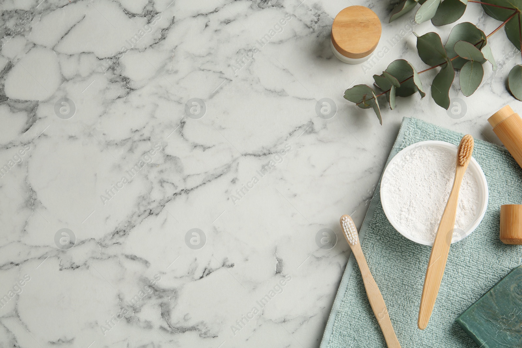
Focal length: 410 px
width (the white ceramic bowl) (cm)	9.7
length estimate for the eucalyptus leaf located at [443, 85] (cm)	4.3
the wooden bamboo jar lid located at [355, 33] aperture needed (cm)	4.7
real length of the bamboo toothbrush located at [443, 235] (cm)	17.3
true width of the bamboo toothbrush located at [443, 235] (cm)	1.4
